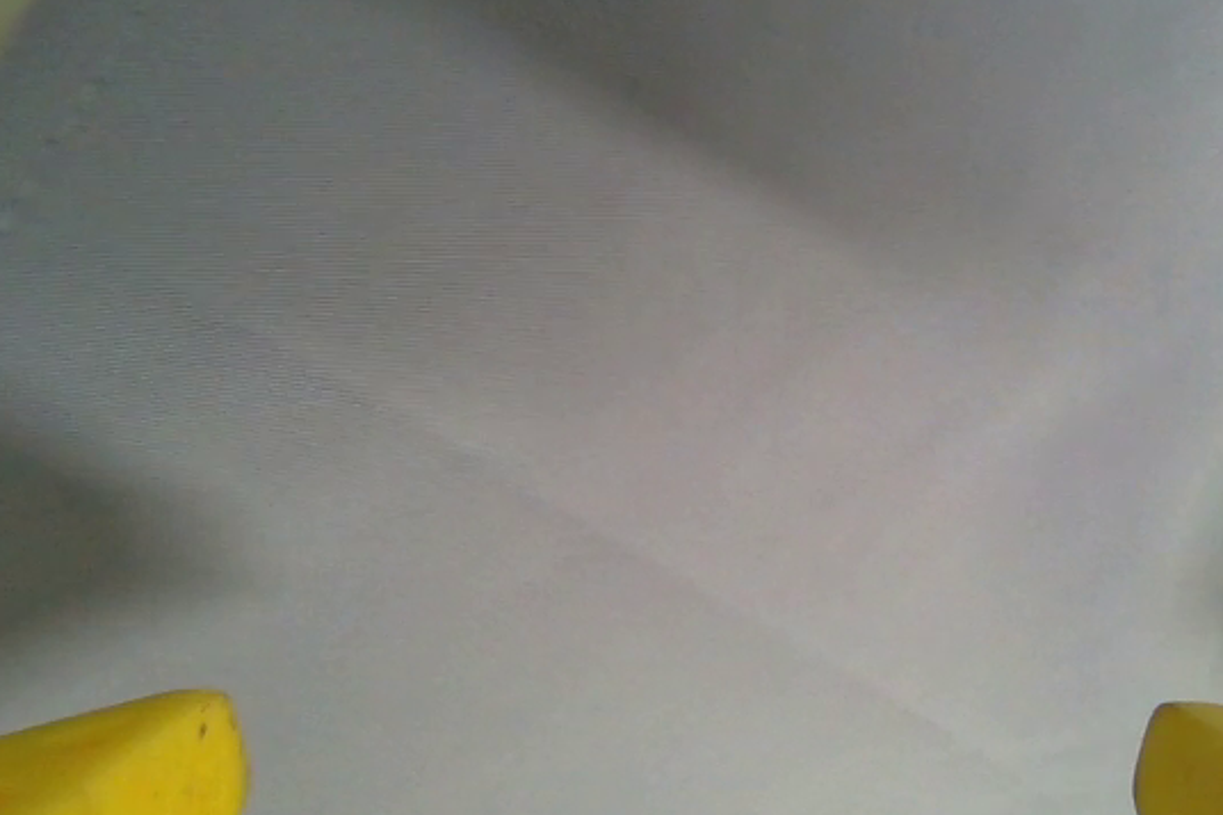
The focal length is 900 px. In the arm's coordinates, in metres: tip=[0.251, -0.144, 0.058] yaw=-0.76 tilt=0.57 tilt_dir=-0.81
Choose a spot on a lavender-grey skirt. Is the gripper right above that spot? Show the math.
Lavender-grey skirt: pixel (722, 364)
Going straight down, the gripper lands at: (514, 525)
Error right in the image ≈ 0.034 m
Error up in the image ≈ 0.018 m
Image right, in the arm's axes = (cos(yaw), sin(yaw)) = (cos(-0.76), sin(-0.76)) = (0.725, -0.689)
Image up, in the arm's axes = (-sin(yaw), cos(yaw)) = (0.689, 0.725)
Move = error right × image right + error up × image up = 0.034 × (0.725, -0.689) + 0.018 × (0.689, 0.725) = (0.037, -0.010) m
Goal = tip + move = (0.251, -0.144) + (0.037, -0.010) = (0.288, -0.154) m
Length of the move = √(0.037² + (-0.010)²) = 0.038 m
Lined up (within 0.02 m)? 0.038 ≥ 0.02, so no
